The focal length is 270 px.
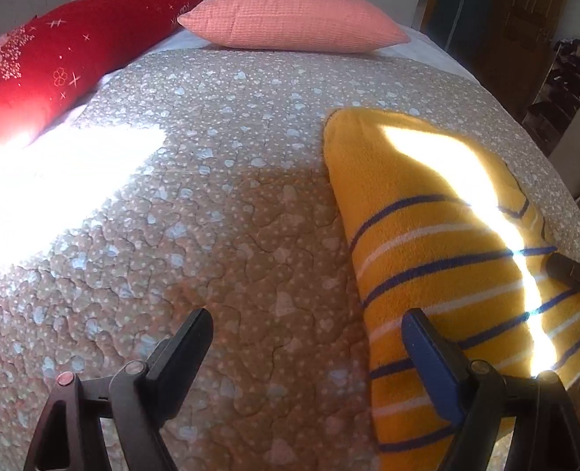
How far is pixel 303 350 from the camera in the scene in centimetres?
15.9

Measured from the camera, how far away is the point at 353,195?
0.19m

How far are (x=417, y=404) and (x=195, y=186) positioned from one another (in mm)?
231

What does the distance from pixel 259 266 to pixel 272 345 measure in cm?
5.7

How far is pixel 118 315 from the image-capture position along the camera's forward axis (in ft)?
0.53

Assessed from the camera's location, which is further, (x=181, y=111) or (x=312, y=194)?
(x=181, y=111)

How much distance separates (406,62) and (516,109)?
228.5cm

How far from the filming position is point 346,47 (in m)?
0.47

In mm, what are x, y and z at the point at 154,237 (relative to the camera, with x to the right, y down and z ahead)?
(-107, 1, 198)

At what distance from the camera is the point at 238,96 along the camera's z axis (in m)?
0.35

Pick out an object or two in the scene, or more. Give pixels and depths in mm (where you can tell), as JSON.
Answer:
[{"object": "red pillow", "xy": [49, 60]}, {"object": "pink pillow", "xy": [291, 16], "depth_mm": 404}, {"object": "bedspread", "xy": [203, 224], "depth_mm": 211}, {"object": "yellow sweater", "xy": [434, 224], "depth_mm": 146}]

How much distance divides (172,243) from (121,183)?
0.10 meters

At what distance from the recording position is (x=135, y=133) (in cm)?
28.3

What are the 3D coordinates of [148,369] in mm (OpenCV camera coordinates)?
(-46, 42, 71)

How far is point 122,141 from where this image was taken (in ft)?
0.90

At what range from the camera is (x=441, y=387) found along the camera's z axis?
0.07 meters

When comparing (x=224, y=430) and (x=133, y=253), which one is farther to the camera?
(x=133, y=253)

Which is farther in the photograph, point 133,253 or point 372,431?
point 133,253
